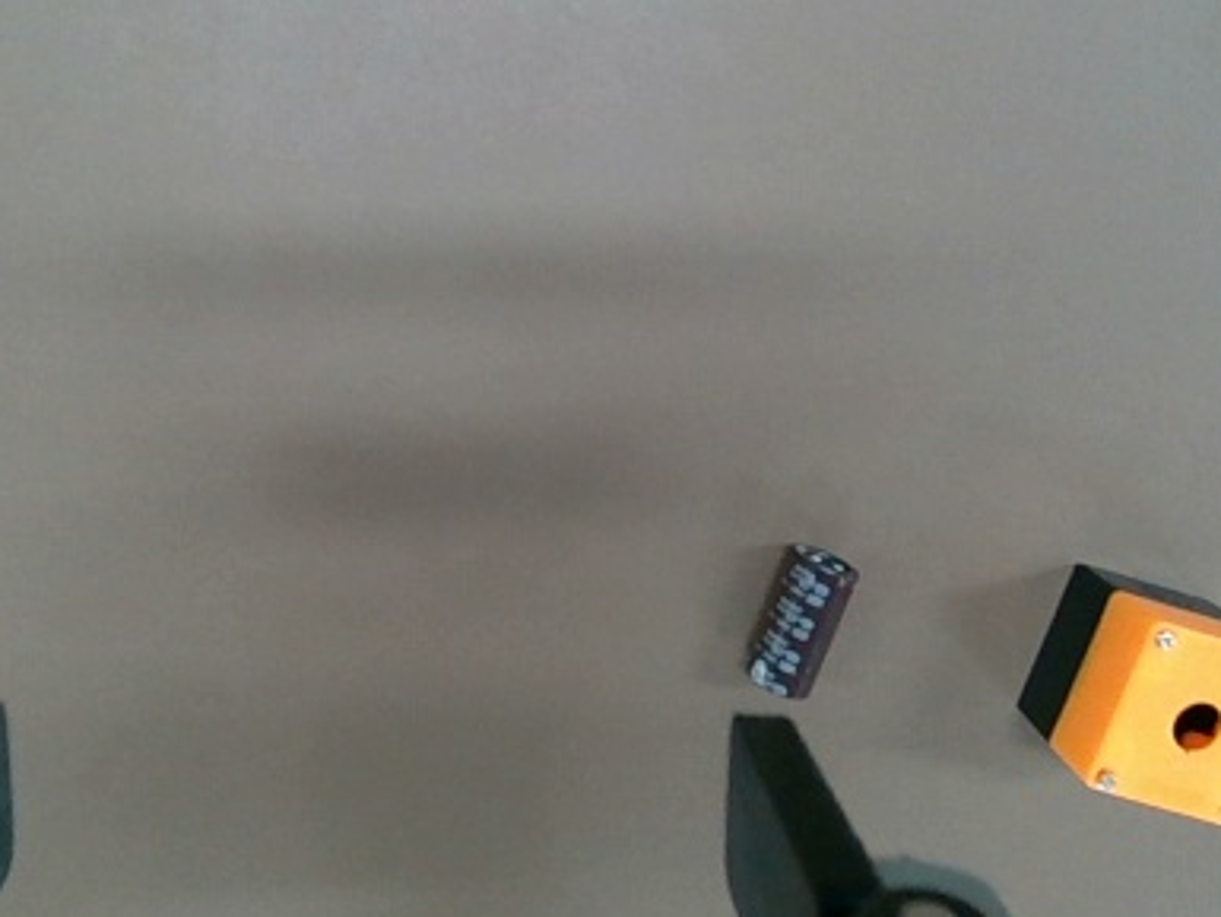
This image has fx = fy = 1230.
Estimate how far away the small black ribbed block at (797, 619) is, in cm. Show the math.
Actual size ≈ 6.7 cm
Opposite edges: (768, 690), (827, 549)
Size in pixels = √((827 - 768)² + (690 - 549)²) = 153 px
Distance from the camera = focal length × actual size / size in pixels = 1230 × 6.7 / 153 = 53.9 cm
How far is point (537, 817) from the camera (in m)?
0.571
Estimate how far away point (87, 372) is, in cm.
52.8
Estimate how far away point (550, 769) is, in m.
0.567
